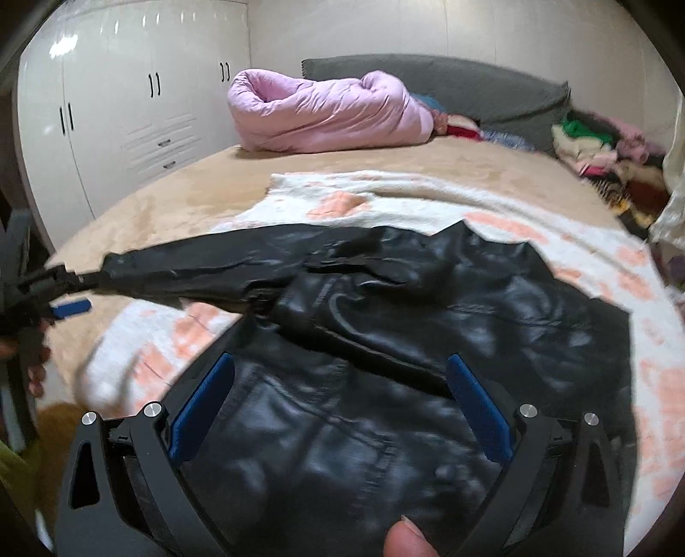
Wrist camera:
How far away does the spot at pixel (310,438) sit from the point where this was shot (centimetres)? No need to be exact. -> Roughly 16 centimetres.
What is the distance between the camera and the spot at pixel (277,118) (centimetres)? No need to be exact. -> Looks like 81 centimetres.
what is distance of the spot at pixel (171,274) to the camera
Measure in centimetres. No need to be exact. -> It's 30 centimetres away.
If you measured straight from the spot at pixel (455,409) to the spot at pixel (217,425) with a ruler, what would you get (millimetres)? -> Around 189 millimetres, point to point.
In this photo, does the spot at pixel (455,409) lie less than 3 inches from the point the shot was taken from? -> Nope.
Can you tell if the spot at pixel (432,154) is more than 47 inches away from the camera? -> Nope.
